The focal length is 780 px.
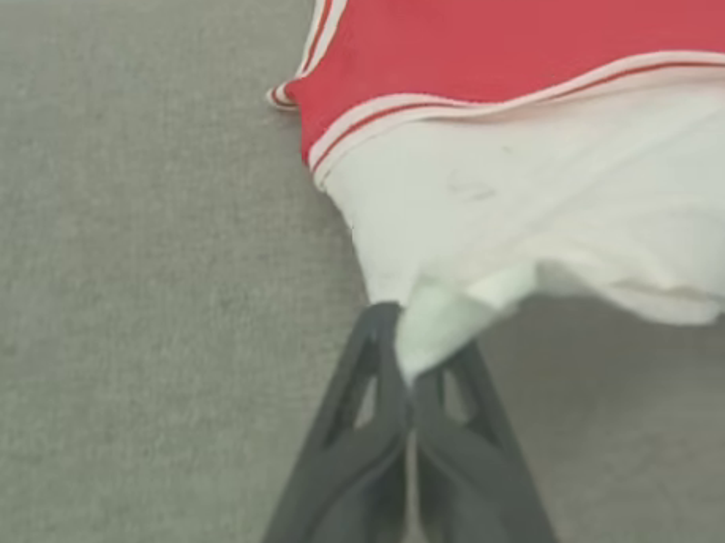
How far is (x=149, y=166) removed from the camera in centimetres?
27.9

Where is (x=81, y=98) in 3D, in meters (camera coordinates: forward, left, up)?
(0.311, 0.107, 0.067)

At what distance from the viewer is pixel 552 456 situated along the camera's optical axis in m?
0.196

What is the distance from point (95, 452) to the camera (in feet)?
0.698

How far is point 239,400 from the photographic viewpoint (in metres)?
0.217

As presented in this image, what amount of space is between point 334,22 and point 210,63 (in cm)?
5.2

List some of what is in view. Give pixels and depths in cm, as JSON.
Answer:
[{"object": "white sleeve", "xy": [578, 196], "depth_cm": 16.2}]

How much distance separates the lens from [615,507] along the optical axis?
18.7 cm

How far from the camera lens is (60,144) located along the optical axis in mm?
293

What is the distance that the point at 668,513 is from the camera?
0.184 metres

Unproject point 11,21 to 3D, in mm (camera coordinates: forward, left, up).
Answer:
(361, 155, 112)

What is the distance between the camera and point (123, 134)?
0.292 metres
